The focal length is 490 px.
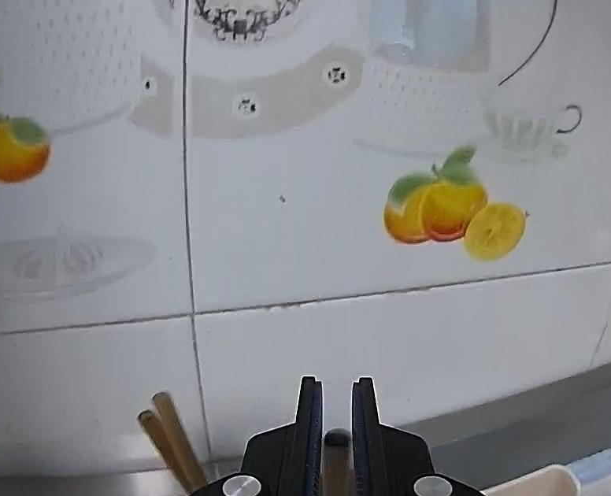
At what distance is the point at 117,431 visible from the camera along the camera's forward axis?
25.5cm

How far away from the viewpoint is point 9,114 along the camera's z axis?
174mm

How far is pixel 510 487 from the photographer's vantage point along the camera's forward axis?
0.232 m

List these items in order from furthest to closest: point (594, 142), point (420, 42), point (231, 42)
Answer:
point (594, 142), point (420, 42), point (231, 42)

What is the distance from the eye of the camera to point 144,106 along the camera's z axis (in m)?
0.192

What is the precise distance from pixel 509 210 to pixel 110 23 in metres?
0.235

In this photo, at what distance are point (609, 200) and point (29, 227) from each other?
0.356m

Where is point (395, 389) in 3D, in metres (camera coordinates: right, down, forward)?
(0.058, 0.092, 0.304)

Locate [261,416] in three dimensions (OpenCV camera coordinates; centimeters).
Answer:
(-2.7, 10.1, 28.0)

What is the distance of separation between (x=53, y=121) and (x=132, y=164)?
4.1cm

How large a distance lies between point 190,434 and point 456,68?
254 millimetres

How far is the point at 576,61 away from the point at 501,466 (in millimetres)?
309

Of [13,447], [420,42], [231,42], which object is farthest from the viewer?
[13,447]

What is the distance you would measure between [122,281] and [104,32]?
0.375ft

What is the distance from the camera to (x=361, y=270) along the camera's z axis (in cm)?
25.8

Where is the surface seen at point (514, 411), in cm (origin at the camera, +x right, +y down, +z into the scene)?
(15.8, 12.4, 33.0)

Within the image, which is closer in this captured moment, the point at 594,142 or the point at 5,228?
the point at 5,228

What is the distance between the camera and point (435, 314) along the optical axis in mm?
287

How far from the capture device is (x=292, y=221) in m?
0.235

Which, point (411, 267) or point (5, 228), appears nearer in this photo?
point (5, 228)

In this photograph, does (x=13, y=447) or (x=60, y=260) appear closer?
(x=60, y=260)

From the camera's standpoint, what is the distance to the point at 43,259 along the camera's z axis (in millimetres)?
204

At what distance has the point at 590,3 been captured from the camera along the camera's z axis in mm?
228
